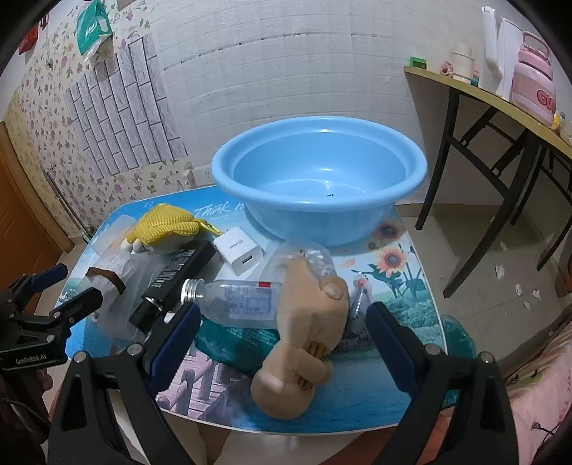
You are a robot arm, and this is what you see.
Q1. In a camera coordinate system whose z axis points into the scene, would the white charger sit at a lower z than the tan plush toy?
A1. No.

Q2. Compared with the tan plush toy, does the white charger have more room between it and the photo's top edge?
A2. No.

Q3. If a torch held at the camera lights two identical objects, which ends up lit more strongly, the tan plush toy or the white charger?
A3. The tan plush toy.

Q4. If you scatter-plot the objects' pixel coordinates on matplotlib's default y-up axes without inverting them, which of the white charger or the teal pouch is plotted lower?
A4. The white charger.

